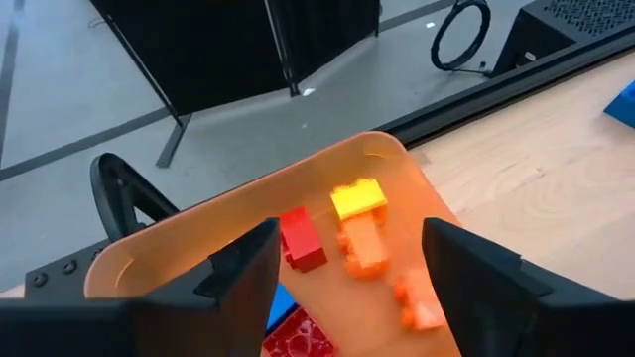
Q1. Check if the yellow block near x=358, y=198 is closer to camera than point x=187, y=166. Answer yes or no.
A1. yes

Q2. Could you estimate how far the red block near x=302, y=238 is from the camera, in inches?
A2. 7.8 in

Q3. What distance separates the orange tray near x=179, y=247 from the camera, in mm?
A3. 193 mm

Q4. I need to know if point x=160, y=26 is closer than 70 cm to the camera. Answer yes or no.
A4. no

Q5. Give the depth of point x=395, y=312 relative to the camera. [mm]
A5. 197 mm

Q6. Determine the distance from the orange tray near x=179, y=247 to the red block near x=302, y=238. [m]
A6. 0.074 m

